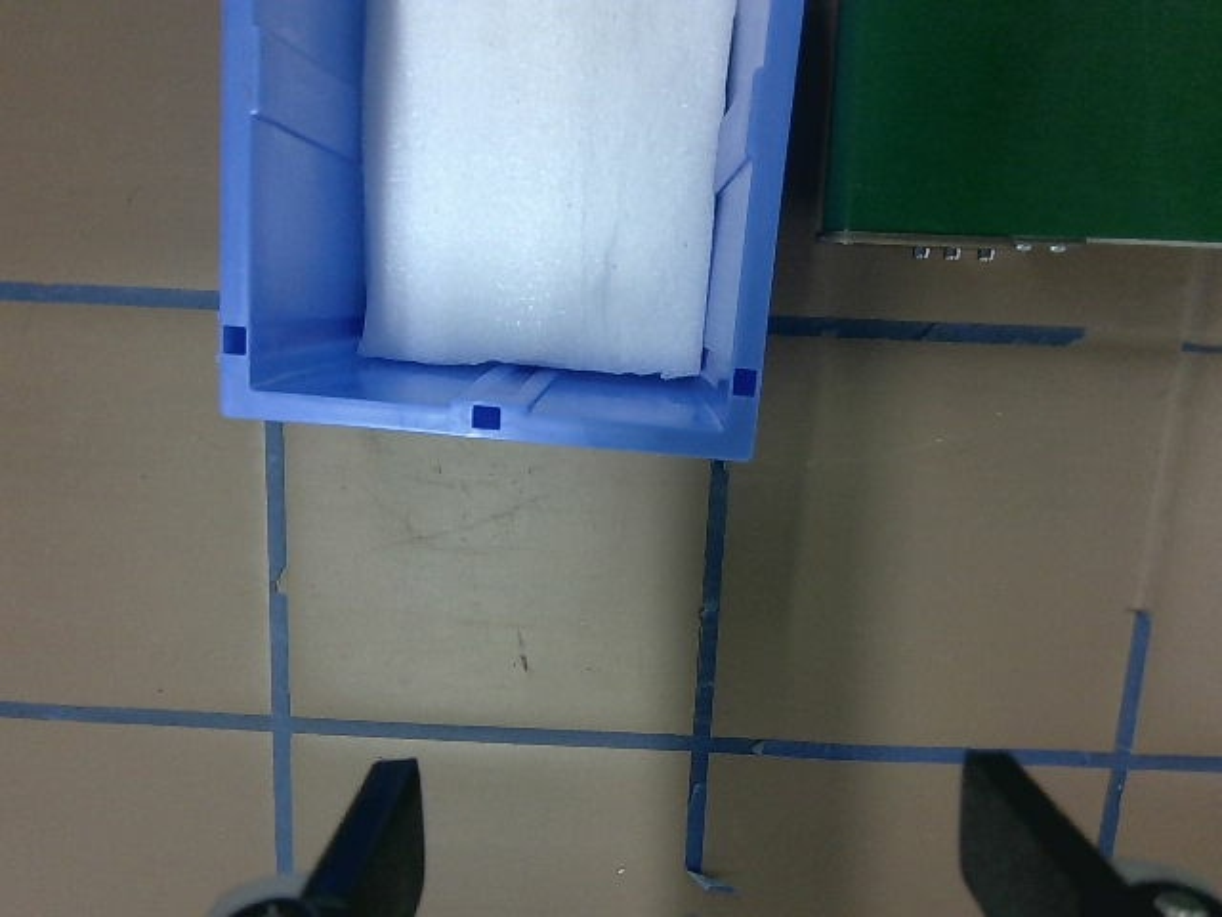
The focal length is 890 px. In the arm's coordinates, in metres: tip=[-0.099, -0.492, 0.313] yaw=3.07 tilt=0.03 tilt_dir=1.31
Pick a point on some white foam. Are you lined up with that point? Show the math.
White foam: at (541, 132)
Where the gripper would land: (647, 485)
Gap right in the image ≈ -0.047 m
Gap up in the image ≈ 0.173 m
Image right, in the arm's axes = (cos(yaw), sin(yaw)) = (cos(3.07), sin(3.07)) = (-0.997, 0.072)
Image up, in the arm's axes = (-sin(yaw), cos(yaw)) = (-0.072, -0.997)
Move = gap right · image right + gap up · image up = -0.047 · (-0.997, 0.072) + 0.173 · (-0.072, -0.997) = (0.034, -0.176) m
Goal = tip + move = (-0.099, -0.492) + (0.034, -0.176) = (-0.065, -0.668) m
Length of the move = √(0.034² + (-0.176)²) = 0.179 m
Lined up (within 0.02 m)? 0.179 ≥ 0.02, so no
